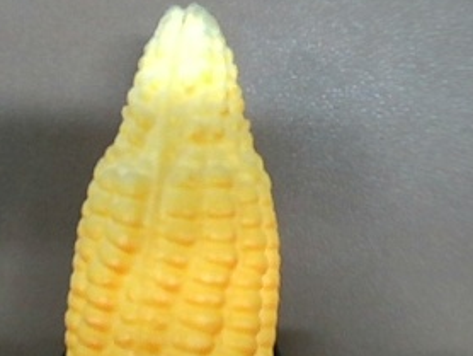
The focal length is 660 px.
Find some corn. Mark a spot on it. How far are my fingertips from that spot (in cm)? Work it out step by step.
Where the fingertips would meet: at (176, 355), depth ≈ 16.4 cm
Corn: at (176, 264), depth ≈ 12.0 cm
Forward = object depth - fingertip depth = 12.0 - 16.4 = -4.4 cm
Right of the fingertips ≈ 0.3 cm
Down from the fingertips ≈ -3.2 cm
Total distance = √(forward² + right² + down²) = √((-4.4)² + 0.3² + (-3.2)²) = 5.4 cm
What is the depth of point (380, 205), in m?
0.165
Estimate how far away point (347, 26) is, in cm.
16.5
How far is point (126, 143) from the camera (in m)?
0.129
